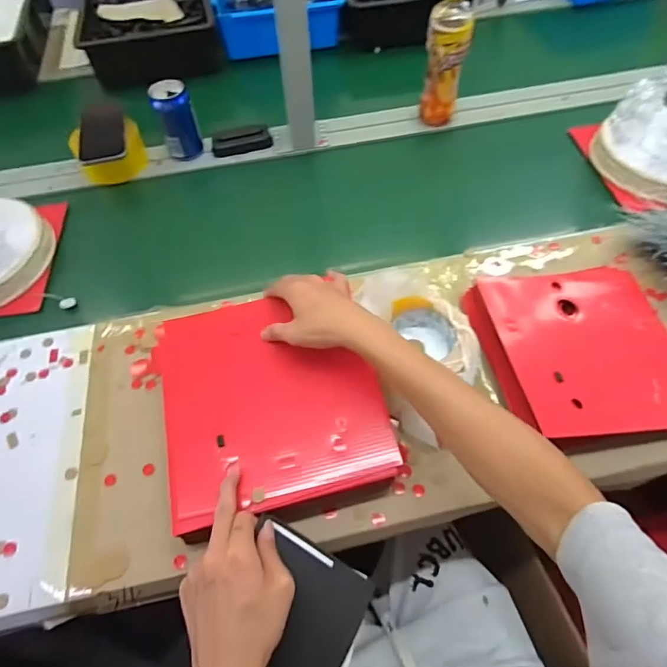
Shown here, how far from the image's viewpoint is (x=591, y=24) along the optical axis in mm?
1092

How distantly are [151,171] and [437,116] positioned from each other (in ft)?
1.711

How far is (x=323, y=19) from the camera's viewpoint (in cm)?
98.6

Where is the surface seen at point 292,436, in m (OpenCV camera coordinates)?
(-0.043, 0.107, 0.477)

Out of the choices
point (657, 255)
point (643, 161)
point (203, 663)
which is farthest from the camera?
point (643, 161)

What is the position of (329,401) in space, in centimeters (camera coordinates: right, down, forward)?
(-0.5, 7.2, 48.7)

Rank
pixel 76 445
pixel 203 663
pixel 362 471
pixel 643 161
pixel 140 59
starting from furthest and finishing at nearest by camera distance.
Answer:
pixel 140 59
pixel 643 161
pixel 76 445
pixel 362 471
pixel 203 663

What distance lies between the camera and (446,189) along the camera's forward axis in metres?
1.127

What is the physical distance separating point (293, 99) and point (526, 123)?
20.41 inches

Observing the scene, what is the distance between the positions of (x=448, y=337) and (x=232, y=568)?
0.347m

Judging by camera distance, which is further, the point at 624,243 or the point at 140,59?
the point at 140,59

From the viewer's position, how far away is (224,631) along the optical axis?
13.58 inches

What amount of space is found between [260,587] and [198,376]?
0.234 metres

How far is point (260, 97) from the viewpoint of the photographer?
1077 millimetres

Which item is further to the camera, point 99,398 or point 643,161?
point 643,161

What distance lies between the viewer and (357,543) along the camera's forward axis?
464 mm

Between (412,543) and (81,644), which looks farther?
(81,644)

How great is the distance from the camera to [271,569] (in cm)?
37.9

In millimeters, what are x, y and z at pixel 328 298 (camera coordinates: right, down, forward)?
(-5, -34, 451)

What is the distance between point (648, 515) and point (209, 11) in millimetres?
1277

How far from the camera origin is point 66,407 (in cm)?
57.1

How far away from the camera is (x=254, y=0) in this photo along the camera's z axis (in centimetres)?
95.6

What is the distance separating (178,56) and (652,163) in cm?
92.4
